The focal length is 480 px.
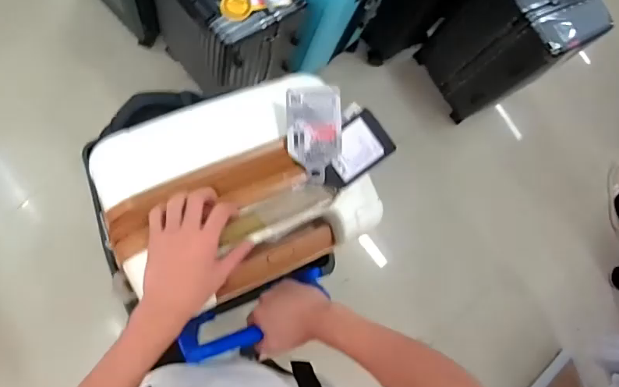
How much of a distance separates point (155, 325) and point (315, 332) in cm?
20.4

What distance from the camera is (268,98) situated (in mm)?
636

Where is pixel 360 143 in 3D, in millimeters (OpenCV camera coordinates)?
(63, -61, 575)

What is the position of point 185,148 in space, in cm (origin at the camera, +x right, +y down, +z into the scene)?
(-15.3, -5.8, 58.7)

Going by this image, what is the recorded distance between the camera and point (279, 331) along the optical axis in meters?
0.599

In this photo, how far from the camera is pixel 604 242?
1.991 metres

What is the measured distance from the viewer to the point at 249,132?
60.6cm

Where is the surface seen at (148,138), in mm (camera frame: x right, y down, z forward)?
(-201, -74, 585)

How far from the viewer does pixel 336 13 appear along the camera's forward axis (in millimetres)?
1244

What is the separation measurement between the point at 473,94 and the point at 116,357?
5.328 ft

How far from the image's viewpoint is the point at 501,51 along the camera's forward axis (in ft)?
4.568

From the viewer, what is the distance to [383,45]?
5.937ft

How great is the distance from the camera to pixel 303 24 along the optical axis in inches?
49.01

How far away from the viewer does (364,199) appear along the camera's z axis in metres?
0.645
